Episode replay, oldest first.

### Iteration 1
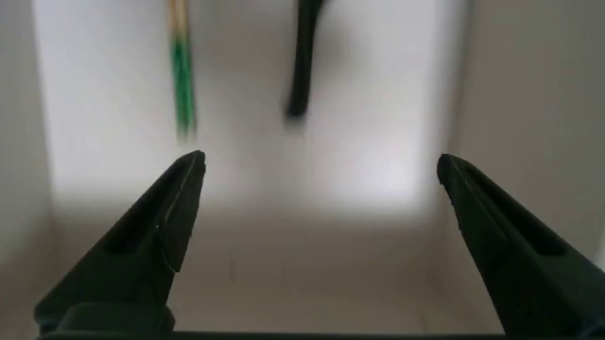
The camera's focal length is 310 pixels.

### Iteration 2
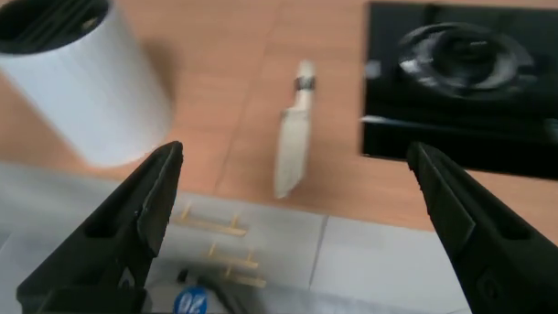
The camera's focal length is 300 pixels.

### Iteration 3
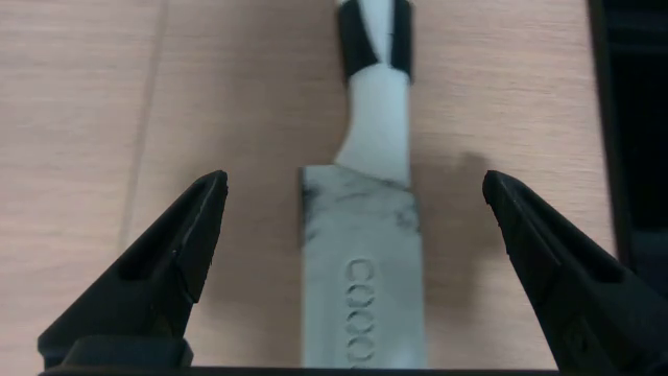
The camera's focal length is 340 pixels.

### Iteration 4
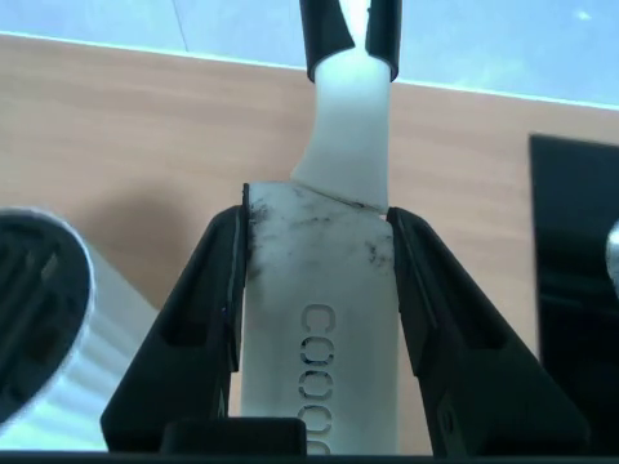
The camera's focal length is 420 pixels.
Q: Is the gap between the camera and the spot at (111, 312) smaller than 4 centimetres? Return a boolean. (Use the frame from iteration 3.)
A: false
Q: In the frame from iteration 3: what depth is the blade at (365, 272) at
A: 13.0 centimetres
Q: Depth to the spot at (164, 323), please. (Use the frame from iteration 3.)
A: 7.6 centimetres
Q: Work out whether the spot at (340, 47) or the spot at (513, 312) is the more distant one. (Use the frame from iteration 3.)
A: the spot at (340, 47)
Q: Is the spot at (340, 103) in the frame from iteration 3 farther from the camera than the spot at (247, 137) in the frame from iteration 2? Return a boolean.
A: false
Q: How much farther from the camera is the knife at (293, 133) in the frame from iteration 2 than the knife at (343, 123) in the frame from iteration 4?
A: 31.9 centimetres
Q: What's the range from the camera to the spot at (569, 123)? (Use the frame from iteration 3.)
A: 15.8 centimetres
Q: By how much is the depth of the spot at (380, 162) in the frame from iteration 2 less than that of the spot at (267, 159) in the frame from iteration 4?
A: 11.6 centimetres
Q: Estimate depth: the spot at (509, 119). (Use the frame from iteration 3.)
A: 15.9 centimetres
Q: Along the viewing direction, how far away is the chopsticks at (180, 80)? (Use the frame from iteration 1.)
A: 23.9 centimetres
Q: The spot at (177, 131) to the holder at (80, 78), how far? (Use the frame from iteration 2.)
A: 16.5 centimetres
